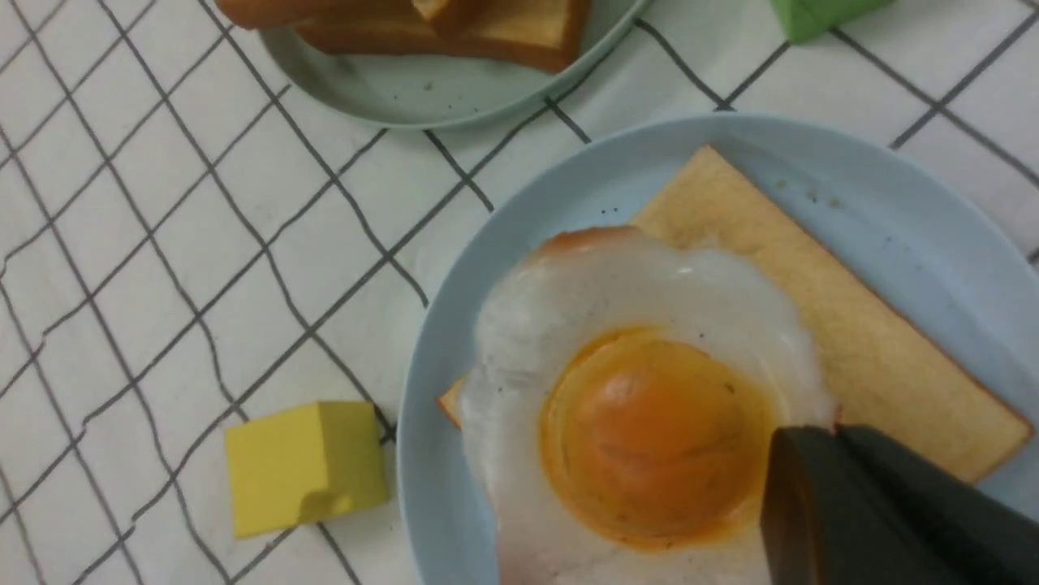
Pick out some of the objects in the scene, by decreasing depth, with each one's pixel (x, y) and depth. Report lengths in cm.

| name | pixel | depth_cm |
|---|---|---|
| green plate | [410, 92] | 29.7 |
| toasted bread slice | [543, 34] | 26.1 |
| toasted bread slice | [447, 401] | 24.3 |
| yellow cube | [317, 461] | 23.8 |
| light blue plate | [924, 249] | 21.5 |
| toasted bread slice | [886, 375] | 20.2 |

